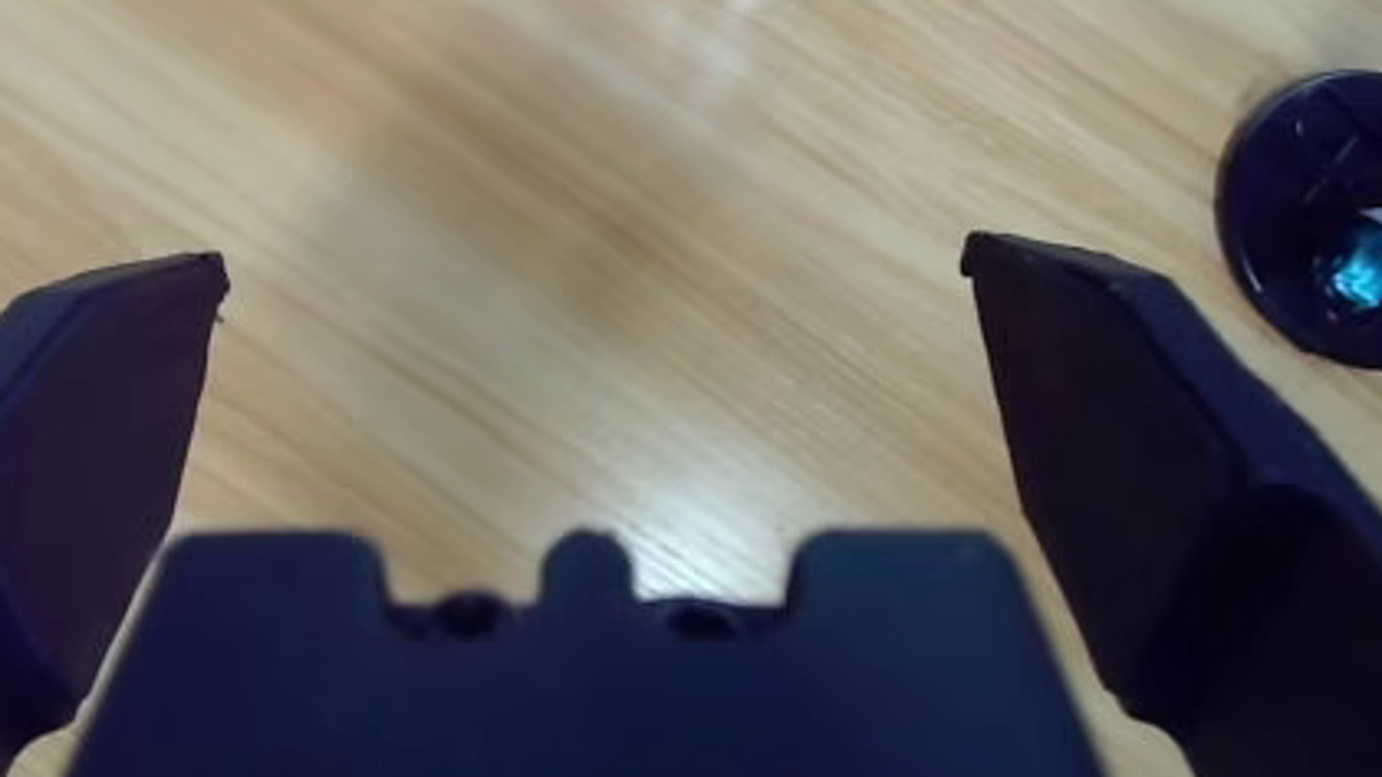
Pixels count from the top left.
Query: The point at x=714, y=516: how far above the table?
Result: Measured up from the table, the point at x=714, y=516 is at 0.0 centimetres.
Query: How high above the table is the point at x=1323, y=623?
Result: Measured up from the table, the point at x=1323, y=623 is at 27.3 centimetres.
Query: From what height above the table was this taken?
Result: The lens's height over the table is 34.3 centimetres.
